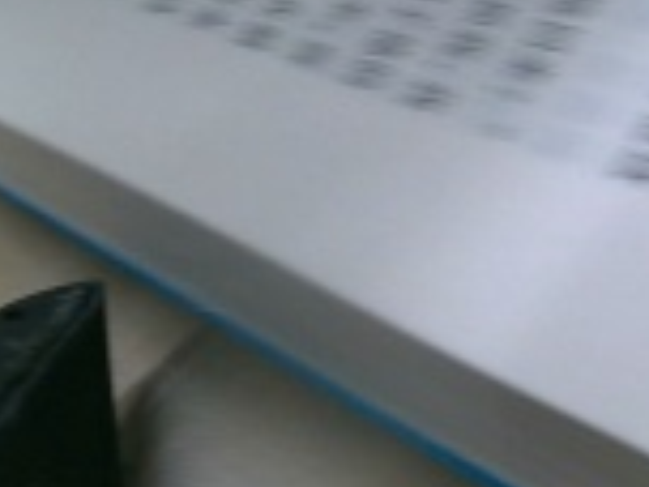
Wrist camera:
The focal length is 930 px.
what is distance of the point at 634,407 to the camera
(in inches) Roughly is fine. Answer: About 3 in from the camera.
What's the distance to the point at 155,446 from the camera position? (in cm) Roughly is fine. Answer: It's about 11 cm away.
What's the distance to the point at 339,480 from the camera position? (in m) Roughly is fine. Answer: 0.11 m from the camera.
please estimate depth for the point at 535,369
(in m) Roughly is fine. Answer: Approximately 0.07 m.
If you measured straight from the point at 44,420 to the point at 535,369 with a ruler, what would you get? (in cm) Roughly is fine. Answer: Straight line: 4 cm.
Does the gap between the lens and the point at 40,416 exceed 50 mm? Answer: Yes.
